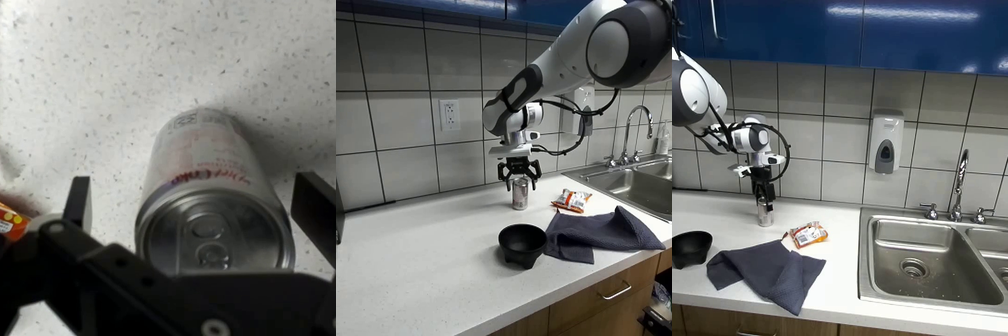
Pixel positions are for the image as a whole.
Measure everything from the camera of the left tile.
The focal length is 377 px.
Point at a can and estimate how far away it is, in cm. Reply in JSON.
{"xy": [209, 186], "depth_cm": 12.3}
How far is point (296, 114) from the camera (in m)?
0.204
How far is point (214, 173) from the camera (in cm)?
13.0
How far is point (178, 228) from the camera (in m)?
0.127
